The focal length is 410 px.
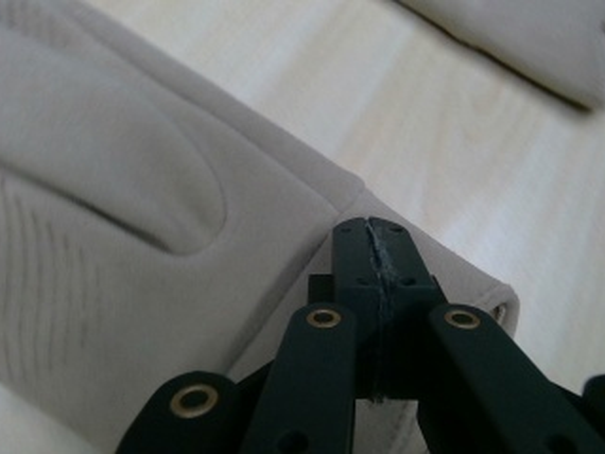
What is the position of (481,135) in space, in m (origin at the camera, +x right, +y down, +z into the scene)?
(0.062, -0.032, 0.139)

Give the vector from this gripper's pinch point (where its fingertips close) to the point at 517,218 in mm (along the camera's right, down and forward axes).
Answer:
(53, -10, 18)

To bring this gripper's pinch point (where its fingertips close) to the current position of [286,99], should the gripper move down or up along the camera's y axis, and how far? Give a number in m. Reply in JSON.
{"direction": "up", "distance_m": 0.049}

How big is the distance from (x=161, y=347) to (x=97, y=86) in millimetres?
65

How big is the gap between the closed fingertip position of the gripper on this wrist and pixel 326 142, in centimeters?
4.0

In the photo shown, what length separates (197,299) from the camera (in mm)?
92

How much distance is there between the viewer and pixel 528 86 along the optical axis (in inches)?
5.87

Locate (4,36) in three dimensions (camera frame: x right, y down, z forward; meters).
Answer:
(-0.072, -0.046, 0.104)

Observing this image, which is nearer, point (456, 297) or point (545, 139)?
point (456, 297)

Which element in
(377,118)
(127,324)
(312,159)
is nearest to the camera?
(127,324)

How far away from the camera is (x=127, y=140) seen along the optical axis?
100 mm

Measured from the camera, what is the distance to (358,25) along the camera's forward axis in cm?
14.8

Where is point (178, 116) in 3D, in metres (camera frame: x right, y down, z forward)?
(-0.032, -0.028, 0.108)

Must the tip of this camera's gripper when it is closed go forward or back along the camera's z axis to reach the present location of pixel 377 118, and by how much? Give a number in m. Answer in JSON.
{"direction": "forward", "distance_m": 0.023}

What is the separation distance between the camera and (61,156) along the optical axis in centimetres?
9.6

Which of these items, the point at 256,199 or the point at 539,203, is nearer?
the point at 256,199

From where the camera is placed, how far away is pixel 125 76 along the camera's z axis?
11.0cm

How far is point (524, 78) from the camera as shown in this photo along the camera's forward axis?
0.15 m

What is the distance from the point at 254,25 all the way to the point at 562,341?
0.470 feet

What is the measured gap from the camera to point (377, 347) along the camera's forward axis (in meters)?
0.08

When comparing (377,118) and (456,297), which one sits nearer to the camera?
(456,297)

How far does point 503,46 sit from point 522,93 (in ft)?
0.06

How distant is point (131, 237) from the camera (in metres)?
0.10

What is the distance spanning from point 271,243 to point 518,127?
0.340 ft

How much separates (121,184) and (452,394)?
81 mm

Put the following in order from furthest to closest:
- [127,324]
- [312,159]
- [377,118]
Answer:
[377,118] > [312,159] > [127,324]

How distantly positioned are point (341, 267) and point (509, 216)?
0.08m
